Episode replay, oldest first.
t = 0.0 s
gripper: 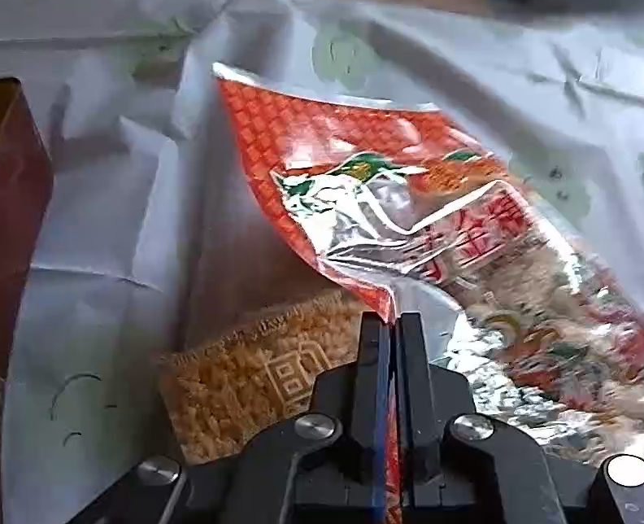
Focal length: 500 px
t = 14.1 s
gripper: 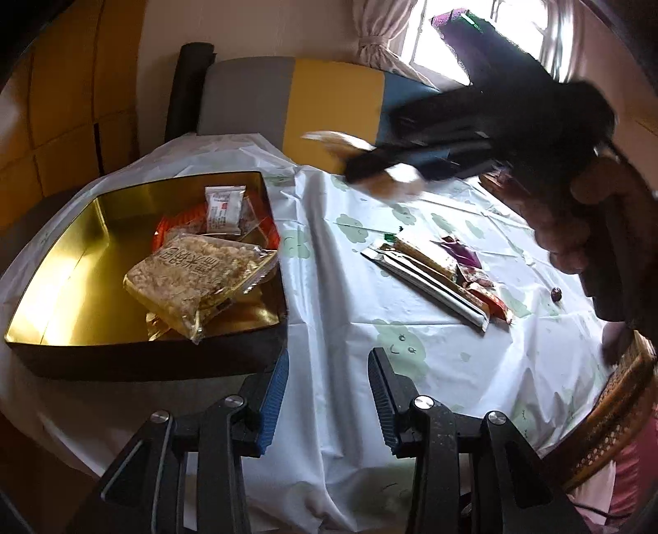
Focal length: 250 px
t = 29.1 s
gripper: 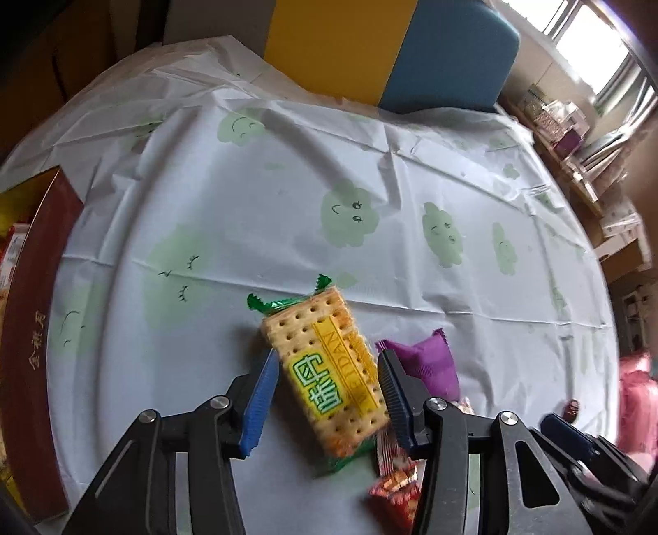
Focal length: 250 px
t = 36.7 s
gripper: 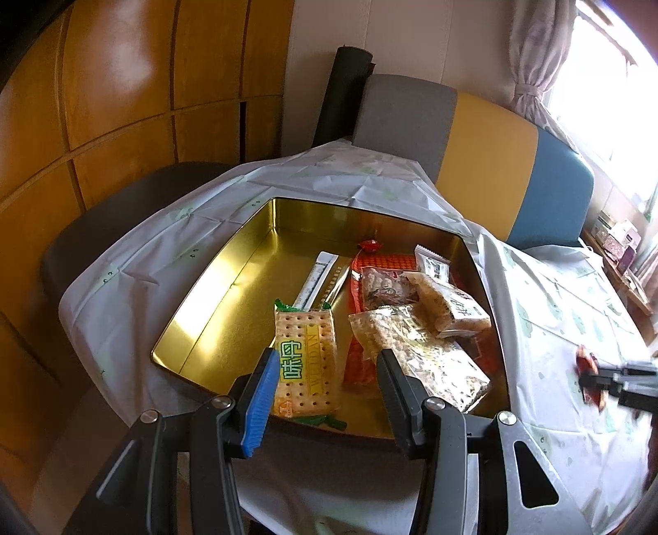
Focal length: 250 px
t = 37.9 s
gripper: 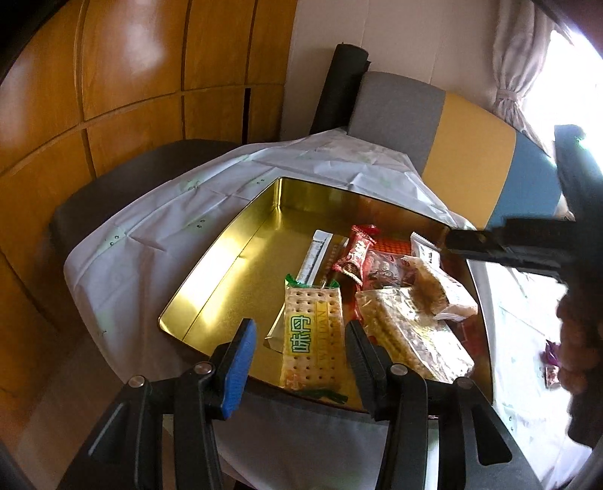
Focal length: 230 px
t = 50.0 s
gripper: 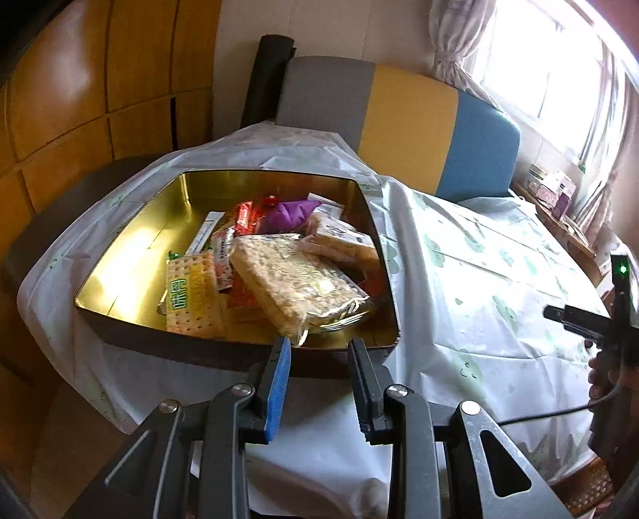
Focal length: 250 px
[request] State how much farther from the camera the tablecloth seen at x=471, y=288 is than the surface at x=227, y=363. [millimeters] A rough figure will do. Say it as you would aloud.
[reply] one hundred twenty-five millimetres
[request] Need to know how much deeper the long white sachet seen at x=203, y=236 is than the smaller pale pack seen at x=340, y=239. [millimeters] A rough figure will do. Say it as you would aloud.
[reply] sixty-five millimetres
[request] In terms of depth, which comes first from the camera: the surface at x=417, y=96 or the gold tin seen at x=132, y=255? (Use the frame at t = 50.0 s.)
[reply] the gold tin seen at x=132, y=255
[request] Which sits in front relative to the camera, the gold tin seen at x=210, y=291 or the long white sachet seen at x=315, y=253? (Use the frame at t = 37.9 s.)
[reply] the gold tin
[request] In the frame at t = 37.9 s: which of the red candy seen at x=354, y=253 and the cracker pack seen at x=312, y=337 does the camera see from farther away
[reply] the red candy
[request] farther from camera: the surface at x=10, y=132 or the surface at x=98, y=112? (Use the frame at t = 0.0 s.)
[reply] the surface at x=98, y=112
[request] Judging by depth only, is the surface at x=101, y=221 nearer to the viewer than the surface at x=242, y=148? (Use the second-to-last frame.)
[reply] yes
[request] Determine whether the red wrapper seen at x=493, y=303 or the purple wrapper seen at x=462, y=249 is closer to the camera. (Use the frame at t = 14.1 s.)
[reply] the red wrapper
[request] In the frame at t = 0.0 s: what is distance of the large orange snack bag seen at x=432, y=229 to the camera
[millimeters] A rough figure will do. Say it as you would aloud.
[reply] one hundred fifty-seven millimetres
